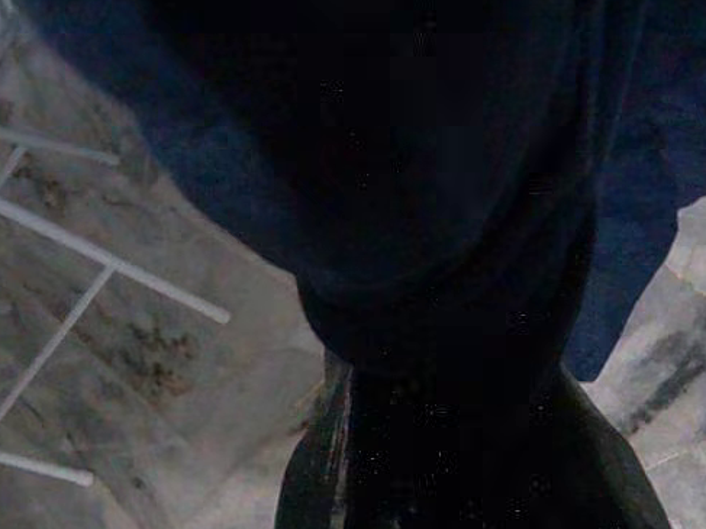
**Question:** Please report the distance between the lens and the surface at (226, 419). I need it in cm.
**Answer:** about 93.5 cm

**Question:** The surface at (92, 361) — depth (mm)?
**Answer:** about 1101 mm

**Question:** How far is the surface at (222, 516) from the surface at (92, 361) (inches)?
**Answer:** about 15.5 in

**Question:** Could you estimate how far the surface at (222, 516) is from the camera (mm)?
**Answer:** about 915 mm

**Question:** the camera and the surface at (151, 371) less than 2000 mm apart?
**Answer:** yes

